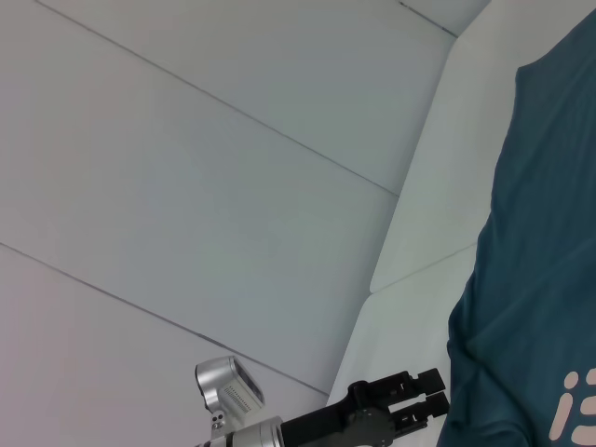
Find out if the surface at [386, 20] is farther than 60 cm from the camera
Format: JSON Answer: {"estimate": true}
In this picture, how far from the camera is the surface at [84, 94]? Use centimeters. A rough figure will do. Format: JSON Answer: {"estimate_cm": 95}
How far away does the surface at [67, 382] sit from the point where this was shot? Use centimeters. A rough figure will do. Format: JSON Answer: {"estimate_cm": 85}
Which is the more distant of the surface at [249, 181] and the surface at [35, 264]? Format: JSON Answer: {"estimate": "surface at [249, 181]"}
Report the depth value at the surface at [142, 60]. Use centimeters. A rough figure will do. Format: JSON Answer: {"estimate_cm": 100}
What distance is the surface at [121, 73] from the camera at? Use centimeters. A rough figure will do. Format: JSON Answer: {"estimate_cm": 98}
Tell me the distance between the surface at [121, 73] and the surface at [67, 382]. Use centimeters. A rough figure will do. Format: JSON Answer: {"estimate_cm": 52}
